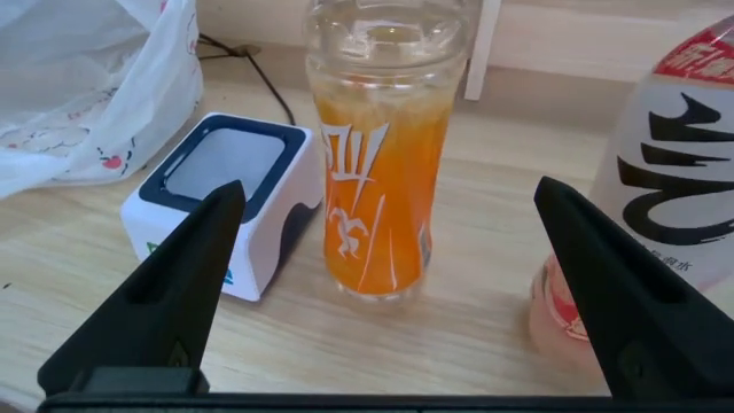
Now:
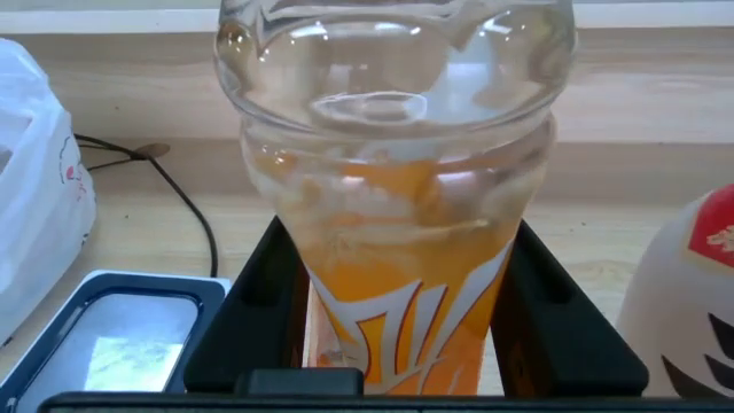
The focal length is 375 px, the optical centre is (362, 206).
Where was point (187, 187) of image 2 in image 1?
[273, 80]
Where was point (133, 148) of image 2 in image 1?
[231, 46]
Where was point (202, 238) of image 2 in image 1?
[283, 116]
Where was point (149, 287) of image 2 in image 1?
[250, 127]
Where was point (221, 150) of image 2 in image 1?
[304, 55]
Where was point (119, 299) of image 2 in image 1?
[229, 132]
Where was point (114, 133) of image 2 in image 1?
[215, 32]
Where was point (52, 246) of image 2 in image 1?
[176, 102]
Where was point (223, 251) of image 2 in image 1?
hidden
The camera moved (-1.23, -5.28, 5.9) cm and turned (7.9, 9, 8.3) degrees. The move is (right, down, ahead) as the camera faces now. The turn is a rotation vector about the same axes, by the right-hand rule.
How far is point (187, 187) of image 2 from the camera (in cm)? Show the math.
Match in image 1: (273, 80)
Lens distortion: small
Corrected for the turn = (273, 80) rotated by (-7.9, -9, -8.3) degrees = (198, 149)
Parallax in y = 149 - 187 = -38 px
Pixels from centre = 149 - 206 = -57 px
Depth = (focal length · move down - pixels from centre · move ahead) / parallax = (375 · (-5.28) - (-57) · 5.9) / (-38) = (-1980 - (-336.3)) / (-38) = -1643.7 / (-38) = 43.3 cm
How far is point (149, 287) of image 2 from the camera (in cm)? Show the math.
Match in image 1: (250, 127)
Lens distortion: small
Corrected for the turn = (250, 127) rotated by (-7.9, -9, -8.3) degrees = (178, 198)
Parallax in y = 198 - 287 = -89 px
Pixels from centre = 198 - 206 = -8 px
Depth = (focal length · move down - pixels from centre · move ahead) / parallax = (375 · (-5.28) - (-8) · 5.9) / (-89) = (-1980 - (-47.2)) / (-89) = -1932.8 / (-89) = 21.7 cm
